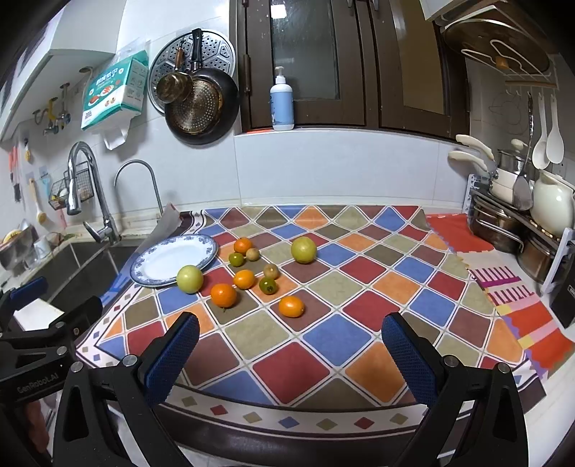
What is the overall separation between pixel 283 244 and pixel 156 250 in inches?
12.92

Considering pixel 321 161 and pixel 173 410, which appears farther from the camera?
pixel 321 161

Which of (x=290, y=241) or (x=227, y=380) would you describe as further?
(x=290, y=241)

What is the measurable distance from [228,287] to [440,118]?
0.776 m

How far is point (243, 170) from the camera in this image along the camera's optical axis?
588 mm

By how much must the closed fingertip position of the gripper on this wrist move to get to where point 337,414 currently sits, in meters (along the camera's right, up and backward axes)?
(0.047, -0.137, -0.050)

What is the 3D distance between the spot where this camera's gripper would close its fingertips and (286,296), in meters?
0.197

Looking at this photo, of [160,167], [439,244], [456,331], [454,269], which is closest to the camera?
[456,331]

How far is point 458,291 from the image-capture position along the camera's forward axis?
0.319 m

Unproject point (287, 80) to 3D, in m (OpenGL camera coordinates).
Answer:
(-0.010, 0.490, -0.518)

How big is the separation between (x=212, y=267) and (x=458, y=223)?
2.290 feet

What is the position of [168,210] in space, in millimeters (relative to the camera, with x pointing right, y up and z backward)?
(-362, 107, -579)

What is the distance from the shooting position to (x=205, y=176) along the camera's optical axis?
1.969 feet

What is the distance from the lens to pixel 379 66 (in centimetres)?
45.4

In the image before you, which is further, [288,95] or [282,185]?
[282,185]

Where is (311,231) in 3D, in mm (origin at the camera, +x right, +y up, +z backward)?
(51, 40, -559)

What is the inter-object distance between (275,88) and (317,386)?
63.4 centimetres

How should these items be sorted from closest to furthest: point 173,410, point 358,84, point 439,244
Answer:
point 173,410 → point 439,244 → point 358,84

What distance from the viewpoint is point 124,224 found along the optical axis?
0.680 meters

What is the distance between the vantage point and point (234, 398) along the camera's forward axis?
19.9cm

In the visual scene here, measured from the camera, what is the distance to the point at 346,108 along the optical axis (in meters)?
0.542

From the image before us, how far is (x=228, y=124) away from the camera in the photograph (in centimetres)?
51.2

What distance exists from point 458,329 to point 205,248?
527 millimetres

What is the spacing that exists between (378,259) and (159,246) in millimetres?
532

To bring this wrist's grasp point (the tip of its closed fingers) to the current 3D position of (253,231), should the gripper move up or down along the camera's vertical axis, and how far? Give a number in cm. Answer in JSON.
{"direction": "up", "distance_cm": 7.6}

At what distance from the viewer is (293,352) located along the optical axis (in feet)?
0.848

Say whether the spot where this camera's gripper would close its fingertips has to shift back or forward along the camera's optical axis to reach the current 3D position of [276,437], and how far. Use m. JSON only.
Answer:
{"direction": "forward", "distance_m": 0.028}
